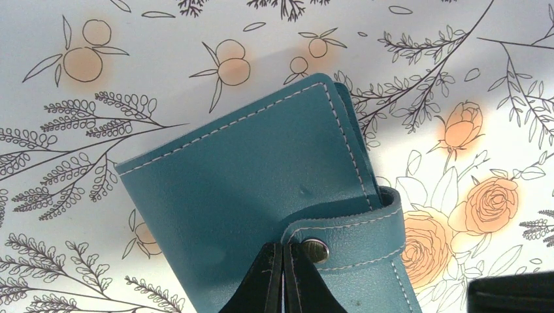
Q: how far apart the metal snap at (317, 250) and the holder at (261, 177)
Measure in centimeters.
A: The distance of the metal snap at (317, 250) from the holder at (261, 177) is about 3.0 centimeters.
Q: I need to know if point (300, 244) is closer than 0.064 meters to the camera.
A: no
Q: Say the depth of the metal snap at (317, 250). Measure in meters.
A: The estimated depth of the metal snap at (317, 250) from the camera is 0.093 meters.
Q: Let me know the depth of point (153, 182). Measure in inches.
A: The distance between the lens and point (153, 182) is 3.6 inches.
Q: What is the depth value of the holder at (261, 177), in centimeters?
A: Along the camera's viewing axis, the holder at (261, 177) is 9.1 centimeters out.
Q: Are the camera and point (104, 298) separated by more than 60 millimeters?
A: yes
